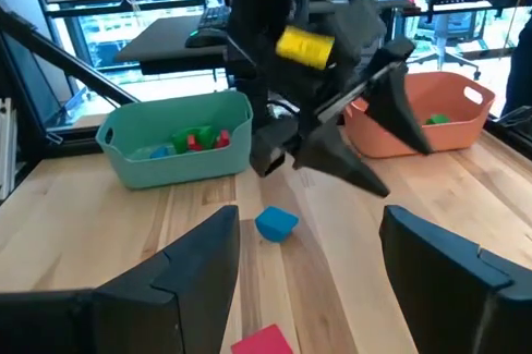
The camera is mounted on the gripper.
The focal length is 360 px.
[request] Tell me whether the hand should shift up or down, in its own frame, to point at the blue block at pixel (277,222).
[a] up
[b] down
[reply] [b] down
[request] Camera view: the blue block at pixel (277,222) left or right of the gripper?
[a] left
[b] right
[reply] [a] left
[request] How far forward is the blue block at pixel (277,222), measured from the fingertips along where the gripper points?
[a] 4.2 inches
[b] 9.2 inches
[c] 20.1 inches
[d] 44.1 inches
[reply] [b] 9.2 inches
